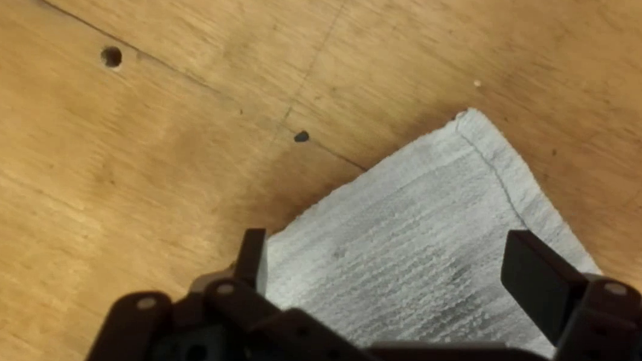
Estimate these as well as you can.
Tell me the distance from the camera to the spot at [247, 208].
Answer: about 199 millimetres
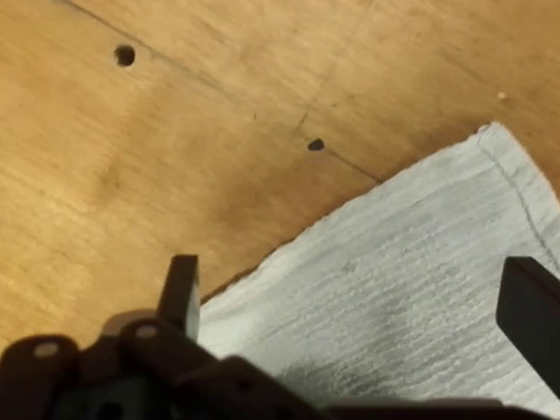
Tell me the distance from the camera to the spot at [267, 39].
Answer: about 234 millimetres
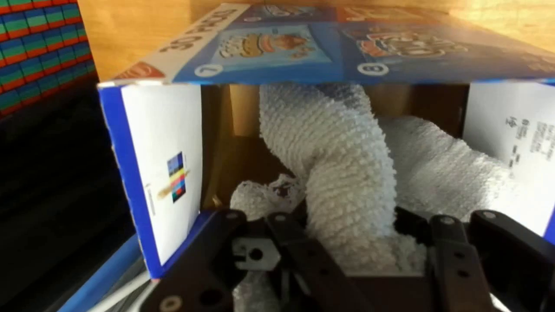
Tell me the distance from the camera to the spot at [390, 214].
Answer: about 127 millimetres
